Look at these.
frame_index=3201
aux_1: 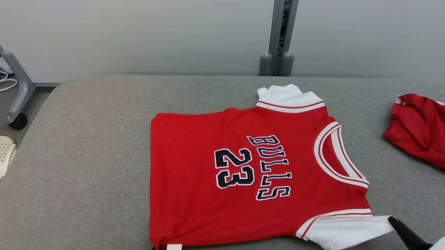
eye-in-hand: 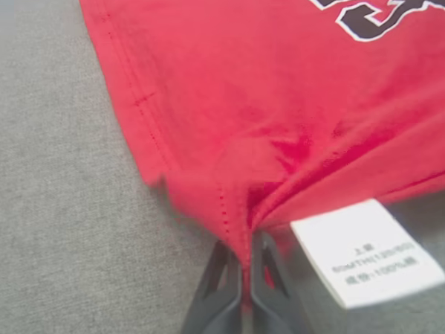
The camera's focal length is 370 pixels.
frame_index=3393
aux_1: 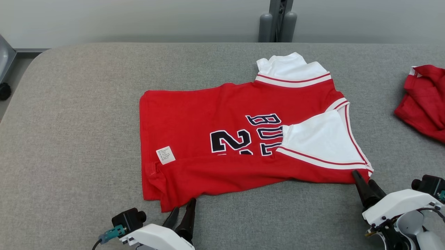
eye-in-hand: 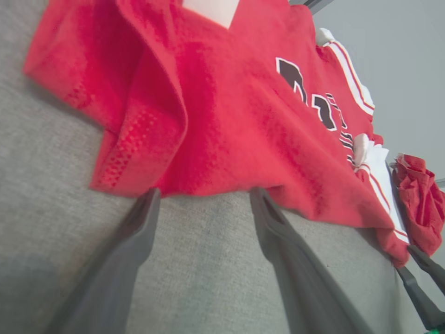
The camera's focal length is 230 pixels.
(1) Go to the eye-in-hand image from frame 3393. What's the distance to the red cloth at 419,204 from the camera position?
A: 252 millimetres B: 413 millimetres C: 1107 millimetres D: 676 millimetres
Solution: B
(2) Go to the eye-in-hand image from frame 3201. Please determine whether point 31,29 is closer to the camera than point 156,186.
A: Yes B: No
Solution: B
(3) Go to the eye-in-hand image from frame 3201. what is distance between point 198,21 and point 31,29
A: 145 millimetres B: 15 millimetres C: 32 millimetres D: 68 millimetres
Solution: A
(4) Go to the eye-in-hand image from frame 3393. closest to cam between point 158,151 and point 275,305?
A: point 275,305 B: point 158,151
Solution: B
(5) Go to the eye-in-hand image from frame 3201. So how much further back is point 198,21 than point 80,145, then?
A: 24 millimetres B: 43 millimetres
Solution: B
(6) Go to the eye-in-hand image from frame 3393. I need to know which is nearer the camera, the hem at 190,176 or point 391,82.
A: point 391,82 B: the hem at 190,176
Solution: B
